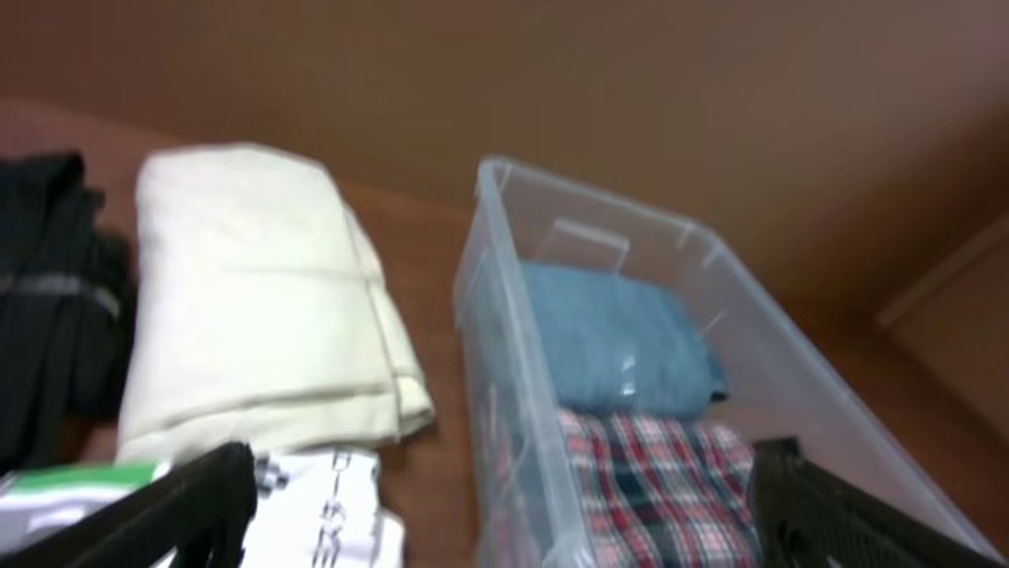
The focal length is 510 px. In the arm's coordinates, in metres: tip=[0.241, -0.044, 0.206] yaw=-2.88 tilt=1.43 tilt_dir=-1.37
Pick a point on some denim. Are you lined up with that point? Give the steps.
Denim: pixel (614, 341)
Going straight down, the gripper lands: below the picture
Error right in the picture ≈ 0.163 m
Error up in the picture ≈ 0.269 m
Picture right, in the arm's axes = (cos(yaw), sin(yaw)) = (cos(-2.88), sin(-2.88)) = (-0.966, -0.259)
Picture up, in the arm's axes = (-sin(yaw), cos(yaw)) = (0.259, -0.966)
Move = error right · picture right + error up · picture up = 0.163 · (-0.966, -0.259) + 0.269 · (0.259, -0.966) = (-0.088, -0.302) m
New position = tip + move = (0.241, -0.044) + (-0.088, -0.302) = (0.153, -0.346) m
Distance to move = √((-0.088)² + (-0.302)²) = 0.315 m
Lined up (within 0.02 m)? 0.315 ≥ 0.02, so no
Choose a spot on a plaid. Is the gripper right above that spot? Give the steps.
Plaid: pixel (662, 483)
Going straight down, the gripper lands: below the picture
Error right in the picture ≈ 0.187 m
Error up in the picture ≈ 0.151 m
Picture right, in the arm's axes = (cos(yaw), sin(yaw)) = (cos(-2.88), sin(-2.88)) = (-0.966, -0.259)
Picture up, in the arm's axes = (-sin(yaw), cos(yaw)) = (0.259, -0.966)
Move = error right · picture right + error up · picture up = 0.187 · (-0.966, -0.259) + 0.151 · (0.259, -0.966) = (-0.142, -0.194) m
New position = tip + move = (0.241, -0.044) + (-0.142, -0.194) = (0.099, -0.238) m
Distance to move = √((-0.142)² + (-0.194)²) = 0.240 m
Lined up (within 0.02 m)? 0.240 ≥ 0.02, so no
